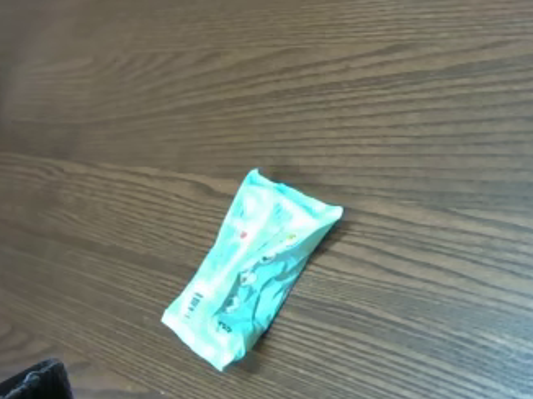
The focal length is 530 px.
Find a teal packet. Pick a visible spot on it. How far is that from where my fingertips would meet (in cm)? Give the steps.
Where the fingertips would meet: at (319, 391), depth ≈ 9.5 cm
Teal packet: at (221, 313), depth ≈ 32.4 cm
Ahead = object depth - fingertip depth = 32.4 - 9.5 = 22.9 cm
Right of the fingertips ≈ -6.0 cm
Down from the fingertips ≈ 3.6 cm
Distance = √(ahead² + right² + down²) = √(22.9² + (-6.0)² + 3.6²) = 23.9 cm
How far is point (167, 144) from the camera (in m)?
0.464
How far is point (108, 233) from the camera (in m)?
0.456
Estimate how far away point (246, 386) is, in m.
0.340
